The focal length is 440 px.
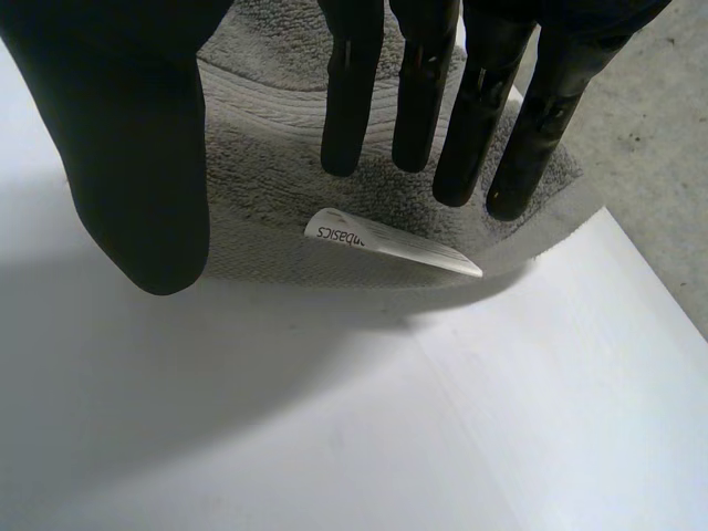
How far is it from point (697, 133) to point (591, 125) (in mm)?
119

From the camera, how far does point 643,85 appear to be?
0.55 m

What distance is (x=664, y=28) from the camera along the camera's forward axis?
53.3cm

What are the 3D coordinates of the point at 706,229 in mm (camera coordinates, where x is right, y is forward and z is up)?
(438, 530, 40)

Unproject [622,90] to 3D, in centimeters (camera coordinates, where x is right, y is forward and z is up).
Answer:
(35.8, 56.8, 22.6)

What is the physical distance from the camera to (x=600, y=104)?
0.59 m

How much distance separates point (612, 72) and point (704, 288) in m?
0.30

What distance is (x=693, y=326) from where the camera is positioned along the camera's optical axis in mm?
532

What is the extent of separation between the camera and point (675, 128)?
1.765 feet

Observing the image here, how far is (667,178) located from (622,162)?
0.06 meters

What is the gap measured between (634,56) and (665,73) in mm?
44

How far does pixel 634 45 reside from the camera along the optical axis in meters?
0.55

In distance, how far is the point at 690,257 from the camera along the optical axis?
0.54 metres

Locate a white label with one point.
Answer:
[388, 247]

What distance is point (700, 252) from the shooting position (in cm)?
53.7
